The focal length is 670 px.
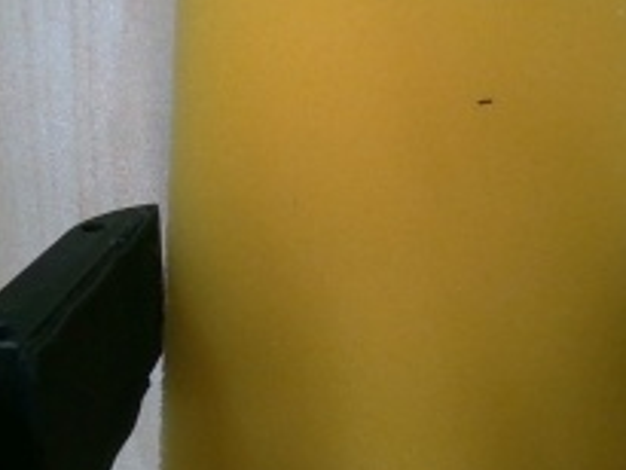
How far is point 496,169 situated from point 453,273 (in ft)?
0.043

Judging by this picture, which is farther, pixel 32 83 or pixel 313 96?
pixel 32 83

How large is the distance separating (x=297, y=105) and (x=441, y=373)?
0.115 ft

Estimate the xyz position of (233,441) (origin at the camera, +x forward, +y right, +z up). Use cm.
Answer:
(7.8, -0.9, -2.3)

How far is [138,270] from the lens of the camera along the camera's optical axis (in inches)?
3.22

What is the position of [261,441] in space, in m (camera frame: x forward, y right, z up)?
(0.077, -0.006, -0.023)

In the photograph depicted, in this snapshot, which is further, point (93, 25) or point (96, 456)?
point (93, 25)

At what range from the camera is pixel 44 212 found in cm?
12.7

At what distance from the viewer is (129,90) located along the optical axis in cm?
12.6

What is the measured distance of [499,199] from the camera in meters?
0.076

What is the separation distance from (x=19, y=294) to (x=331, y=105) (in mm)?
39

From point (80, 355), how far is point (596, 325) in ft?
0.185

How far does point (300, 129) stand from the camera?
0.077 meters

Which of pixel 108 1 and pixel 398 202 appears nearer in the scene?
pixel 398 202

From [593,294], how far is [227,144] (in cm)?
4.6

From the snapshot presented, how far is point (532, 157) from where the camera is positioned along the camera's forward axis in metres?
0.076

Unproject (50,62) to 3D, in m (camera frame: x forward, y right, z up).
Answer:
(0.127, -0.050, 0.033)

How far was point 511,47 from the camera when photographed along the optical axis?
0.251ft

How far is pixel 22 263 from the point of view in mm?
127

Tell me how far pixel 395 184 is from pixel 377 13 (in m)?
0.021

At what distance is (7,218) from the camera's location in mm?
127
